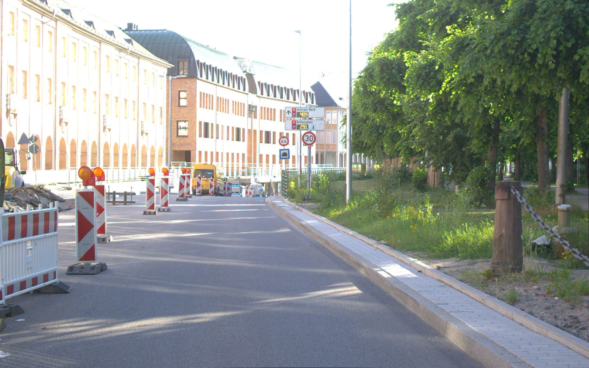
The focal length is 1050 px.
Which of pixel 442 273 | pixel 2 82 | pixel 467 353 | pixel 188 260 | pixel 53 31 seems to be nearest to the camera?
pixel 467 353

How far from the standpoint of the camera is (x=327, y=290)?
42.2 ft

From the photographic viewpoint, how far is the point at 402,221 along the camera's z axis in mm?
20605

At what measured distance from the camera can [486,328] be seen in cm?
897

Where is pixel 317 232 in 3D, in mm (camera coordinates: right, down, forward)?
(555, 1185, 23908)

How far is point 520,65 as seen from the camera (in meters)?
23.5

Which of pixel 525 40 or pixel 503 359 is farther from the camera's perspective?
pixel 525 40

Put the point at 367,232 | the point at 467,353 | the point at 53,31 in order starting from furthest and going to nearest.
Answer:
1. the point at 53,31
2. the point at 367,232
3. the point at 467,353

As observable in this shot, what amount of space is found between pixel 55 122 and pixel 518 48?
201 ft

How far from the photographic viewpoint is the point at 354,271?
594 inches

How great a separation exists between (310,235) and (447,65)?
53.2 ft

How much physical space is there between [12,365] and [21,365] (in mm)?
75

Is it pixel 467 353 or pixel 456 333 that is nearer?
pixel 467 353

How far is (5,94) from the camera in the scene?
6753 centimetres

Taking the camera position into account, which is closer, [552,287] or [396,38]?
[552,287]

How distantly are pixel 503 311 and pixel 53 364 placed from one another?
418 centimetres

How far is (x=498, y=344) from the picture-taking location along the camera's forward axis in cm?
821

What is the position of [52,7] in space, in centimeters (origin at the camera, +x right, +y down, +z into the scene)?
(-1764, -1262, 7724)

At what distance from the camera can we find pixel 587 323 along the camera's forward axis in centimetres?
894

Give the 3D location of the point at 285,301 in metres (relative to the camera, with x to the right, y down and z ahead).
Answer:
(-0.08, 1.36, 11.90)

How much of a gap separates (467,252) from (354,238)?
206 inches

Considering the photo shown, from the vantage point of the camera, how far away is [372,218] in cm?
2339

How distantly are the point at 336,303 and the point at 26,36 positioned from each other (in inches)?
2523
